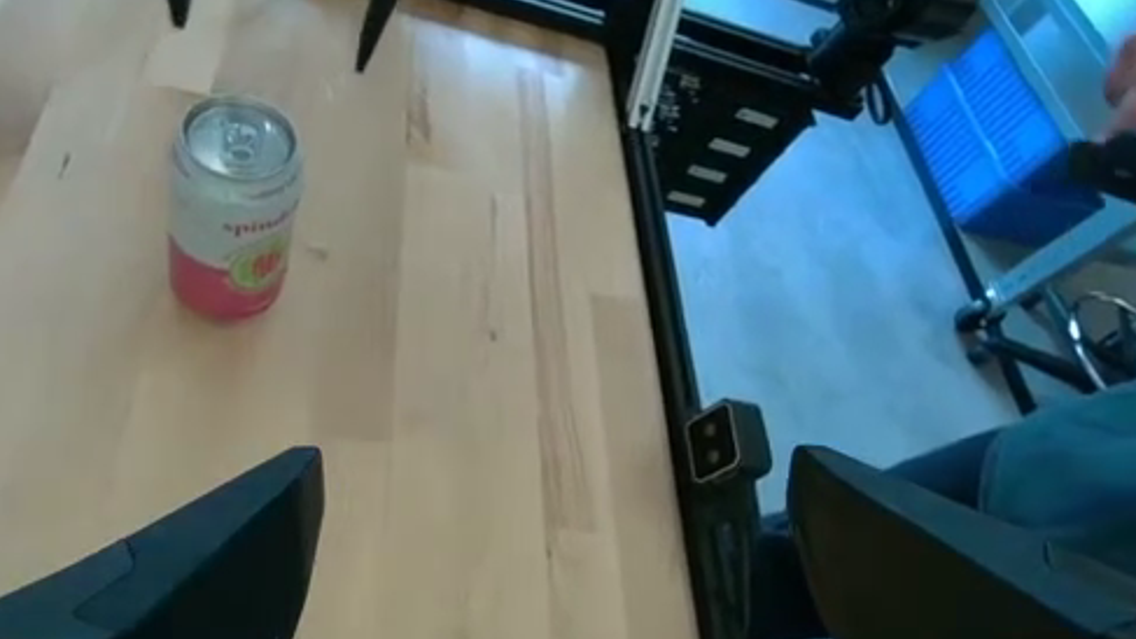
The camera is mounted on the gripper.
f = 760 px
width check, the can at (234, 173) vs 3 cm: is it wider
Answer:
yes
